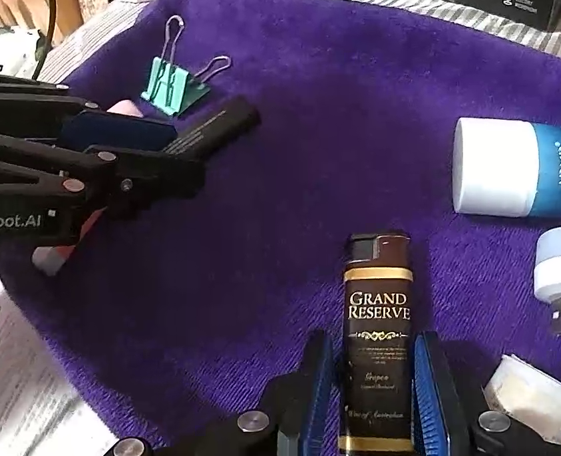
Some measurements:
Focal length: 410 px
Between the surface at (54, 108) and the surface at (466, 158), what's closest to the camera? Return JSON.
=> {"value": "surface at (466, 158)"}
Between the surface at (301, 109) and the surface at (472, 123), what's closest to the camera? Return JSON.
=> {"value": "surface at (472, 123)"}
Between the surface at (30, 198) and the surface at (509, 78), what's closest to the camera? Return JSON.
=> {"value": "surface at (30, 198)"}
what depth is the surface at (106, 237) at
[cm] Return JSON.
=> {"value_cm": 18.7}
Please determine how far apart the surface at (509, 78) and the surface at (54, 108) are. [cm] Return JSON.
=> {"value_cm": 20.8}
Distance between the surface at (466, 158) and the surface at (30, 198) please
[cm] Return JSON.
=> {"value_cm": 13.5}
